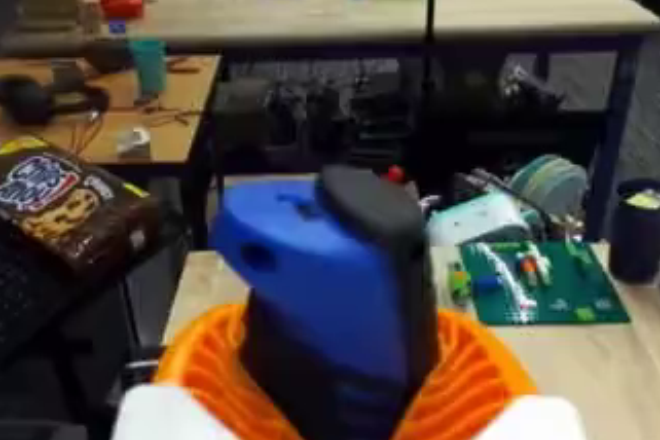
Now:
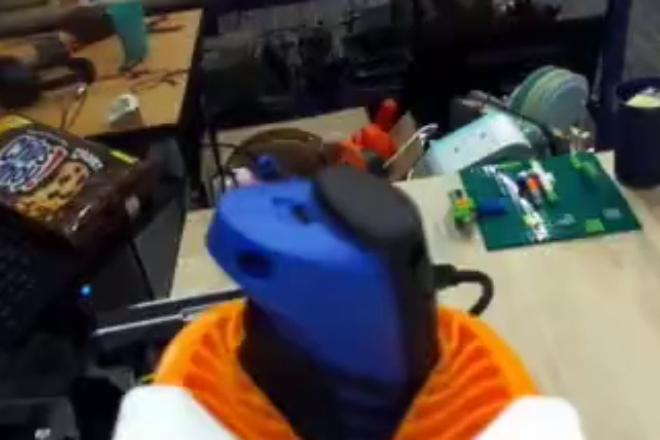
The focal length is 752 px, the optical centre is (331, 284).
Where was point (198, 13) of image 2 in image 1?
[216, 59]
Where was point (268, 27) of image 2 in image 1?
[278, 80]
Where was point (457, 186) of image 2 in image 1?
[456, 258]
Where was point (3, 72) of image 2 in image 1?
[18, 91]
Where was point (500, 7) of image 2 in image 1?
[505, 90]
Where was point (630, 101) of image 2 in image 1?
[630, 200]
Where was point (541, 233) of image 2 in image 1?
[534, 315]
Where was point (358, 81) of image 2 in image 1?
[361, 142]
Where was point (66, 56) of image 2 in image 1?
[83, 83]
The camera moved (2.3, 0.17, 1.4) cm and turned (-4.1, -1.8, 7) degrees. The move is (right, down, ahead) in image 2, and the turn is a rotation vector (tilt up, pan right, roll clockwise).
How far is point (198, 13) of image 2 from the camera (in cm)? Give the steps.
Match in image 1: (216, 59)
Lens distortion: small
Without the rotation = (216, 59) rotated by (4.1, 1.8, -7) degrees = (207, 15)
Parallax in x = 207 − 198 = 9 px, too small to triangulate
Depth ≈ 183.6 cm
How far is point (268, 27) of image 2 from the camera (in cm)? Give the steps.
Match in image 1: (278, 80)
Lens distortion: small
Without the rotation = (278, 80) rotated by (4.1, 1.8, -7) degrees = (272, 28)
Parallax in x = 272 − 268 = 4 px, too small to triangulate
Depth ≈ 291.2 cm
